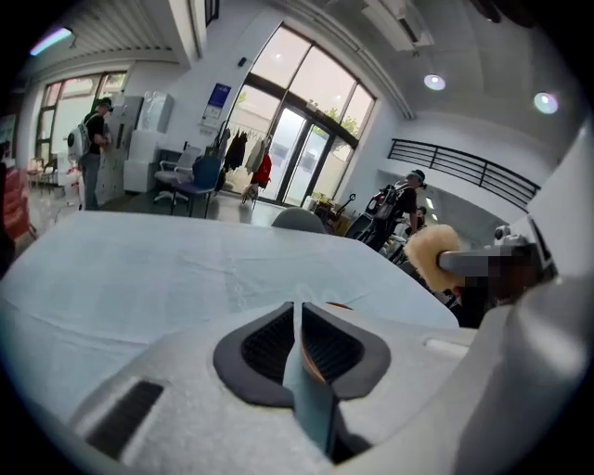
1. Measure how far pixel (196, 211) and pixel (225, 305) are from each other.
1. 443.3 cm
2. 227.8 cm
2
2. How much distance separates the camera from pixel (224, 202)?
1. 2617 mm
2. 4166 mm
1
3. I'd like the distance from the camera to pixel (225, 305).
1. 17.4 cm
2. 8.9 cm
1
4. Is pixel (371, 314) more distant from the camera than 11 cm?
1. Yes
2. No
1
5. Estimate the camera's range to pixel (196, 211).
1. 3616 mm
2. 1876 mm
2
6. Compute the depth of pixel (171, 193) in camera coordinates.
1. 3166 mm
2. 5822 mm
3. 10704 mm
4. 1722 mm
4
